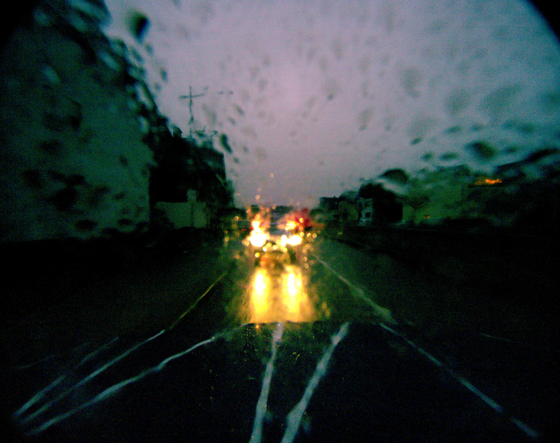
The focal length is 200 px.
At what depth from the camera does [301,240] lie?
54.1ft

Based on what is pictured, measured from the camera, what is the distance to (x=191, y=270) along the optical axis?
22.2 feet

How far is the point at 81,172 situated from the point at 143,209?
11.7 feet

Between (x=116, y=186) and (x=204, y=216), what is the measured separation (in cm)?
1044

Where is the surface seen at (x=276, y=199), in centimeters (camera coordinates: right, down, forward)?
(-18, -97, 798)

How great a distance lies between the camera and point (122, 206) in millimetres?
9621

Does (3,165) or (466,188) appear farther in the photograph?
(466,188)

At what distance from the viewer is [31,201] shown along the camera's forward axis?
243 inches

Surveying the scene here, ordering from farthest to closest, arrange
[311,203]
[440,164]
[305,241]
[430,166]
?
[430,166] → [440,164] → [311,203] → [305,241]

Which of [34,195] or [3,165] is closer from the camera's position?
[3,165]

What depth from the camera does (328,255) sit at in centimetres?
945

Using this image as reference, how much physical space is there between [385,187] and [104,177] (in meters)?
48.4

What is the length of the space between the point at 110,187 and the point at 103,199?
0.67 meters

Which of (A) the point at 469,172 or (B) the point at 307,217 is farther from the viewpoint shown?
(A) the point at 469,172

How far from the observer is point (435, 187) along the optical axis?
93.3 ft

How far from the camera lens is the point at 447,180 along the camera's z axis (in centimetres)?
2651

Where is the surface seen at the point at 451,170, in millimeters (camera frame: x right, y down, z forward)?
(23382, -7253, 27068)

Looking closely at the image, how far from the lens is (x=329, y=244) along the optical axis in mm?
13390

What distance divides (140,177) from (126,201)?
65.2 inches

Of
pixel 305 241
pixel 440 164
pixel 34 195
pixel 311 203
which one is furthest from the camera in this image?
pixel 440 164

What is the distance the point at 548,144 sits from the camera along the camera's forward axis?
19.7 m

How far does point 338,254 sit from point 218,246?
24.9 feet

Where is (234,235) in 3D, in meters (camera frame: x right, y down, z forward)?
(-5.28, 1.36, 22.39)
